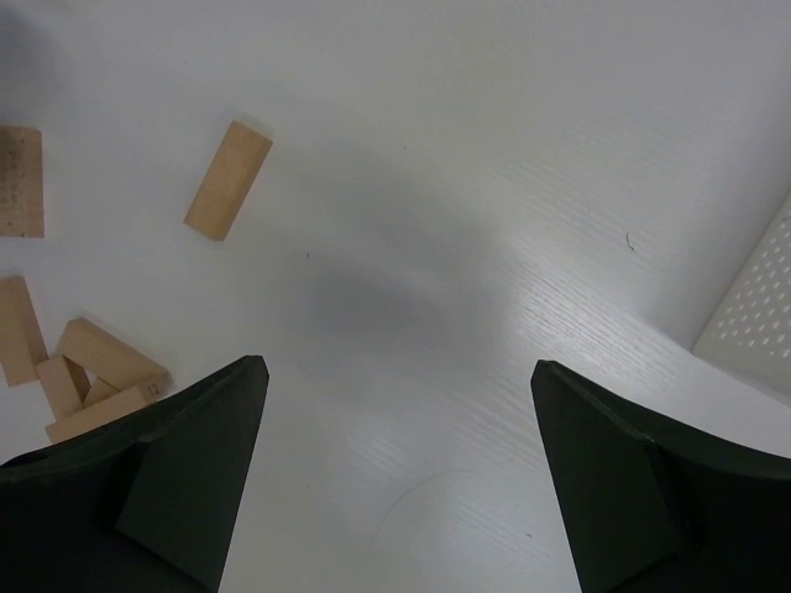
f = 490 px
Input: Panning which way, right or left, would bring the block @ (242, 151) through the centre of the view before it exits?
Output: left
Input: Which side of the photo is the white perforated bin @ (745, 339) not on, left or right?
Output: left
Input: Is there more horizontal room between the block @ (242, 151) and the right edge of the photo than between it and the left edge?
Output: yes
